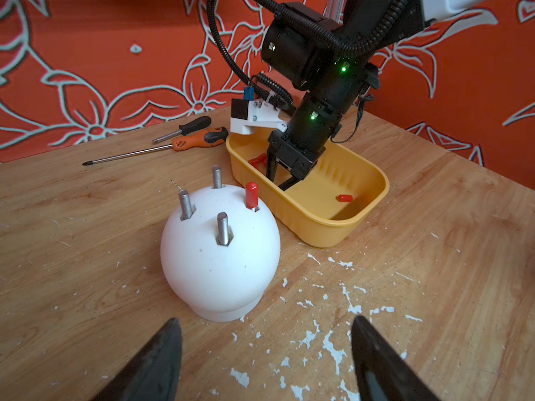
Relative to the gripper's current aim, how far over and up or down is the red cap seen at [250, 188]? Measure in m.
=> left by 0.012 metres, up by 0.005 metres
How far away from the fingertips is the yellow tray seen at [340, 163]?
1. 0.490 metres 2. 0.350 metres 3. 0.249 metres 4. 0.178 metres
=> 2. 0.350 metres
Moving forward 0.073 metres along where it's aimed, does the hand stay short of the red cap seen at [250, 188]?
1. No 2. Yes
=> 2. Yes
